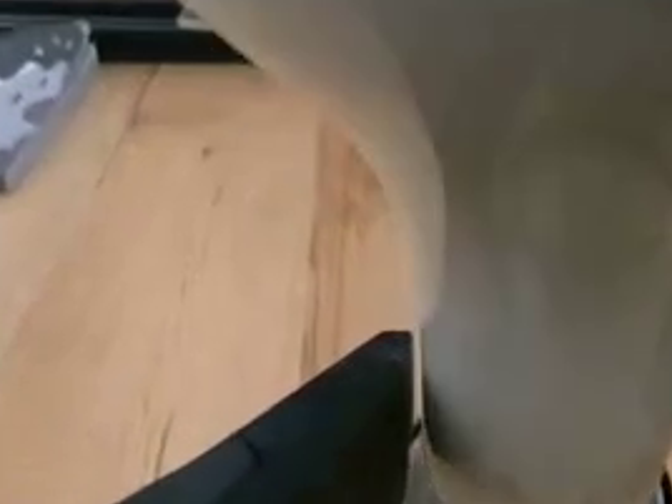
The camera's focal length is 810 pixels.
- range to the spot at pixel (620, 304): 6.6cm
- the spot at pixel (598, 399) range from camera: 7.6cm
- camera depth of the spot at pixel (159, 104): 43.3cm
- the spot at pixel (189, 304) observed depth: 28.7cm
